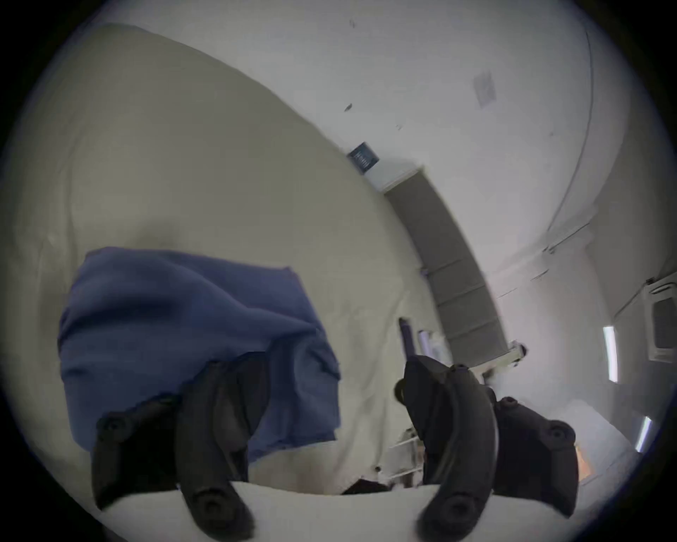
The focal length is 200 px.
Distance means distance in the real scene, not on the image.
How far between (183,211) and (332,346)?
25.1 cm

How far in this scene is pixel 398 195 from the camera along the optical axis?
3.768 ft

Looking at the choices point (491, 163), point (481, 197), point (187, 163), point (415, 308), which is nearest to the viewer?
point (187, 163)

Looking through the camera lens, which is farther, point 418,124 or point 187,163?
point 418,124

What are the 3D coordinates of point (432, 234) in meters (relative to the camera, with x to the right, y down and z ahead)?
(0.485, -0.195, 0.956)

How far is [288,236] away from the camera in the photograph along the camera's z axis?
0.285 meters

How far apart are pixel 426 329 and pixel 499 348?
1.203ft

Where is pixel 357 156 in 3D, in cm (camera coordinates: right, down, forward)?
(10.7, -67.3, 104.1)

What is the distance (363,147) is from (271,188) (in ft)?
3.074

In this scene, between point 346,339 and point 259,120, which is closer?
point 346,339

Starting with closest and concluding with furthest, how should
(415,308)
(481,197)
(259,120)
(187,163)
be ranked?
1. (187,163)
2. (259,120)
3. (415,308)
4. (481,197)

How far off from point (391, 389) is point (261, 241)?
370 millimetres

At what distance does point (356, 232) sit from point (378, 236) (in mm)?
169

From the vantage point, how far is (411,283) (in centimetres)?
75.8

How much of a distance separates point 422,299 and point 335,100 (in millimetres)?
994

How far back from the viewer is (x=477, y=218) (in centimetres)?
184.6

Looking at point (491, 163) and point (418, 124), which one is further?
point (491, 163)

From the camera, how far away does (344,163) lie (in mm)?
812

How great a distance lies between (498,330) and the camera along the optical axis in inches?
26.09

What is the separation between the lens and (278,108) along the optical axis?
0.492 metres

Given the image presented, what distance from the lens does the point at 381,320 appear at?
0.442 m

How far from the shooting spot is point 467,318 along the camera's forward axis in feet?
2.462

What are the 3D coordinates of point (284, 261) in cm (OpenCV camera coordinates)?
(-7.2, -1.4, 25.8)
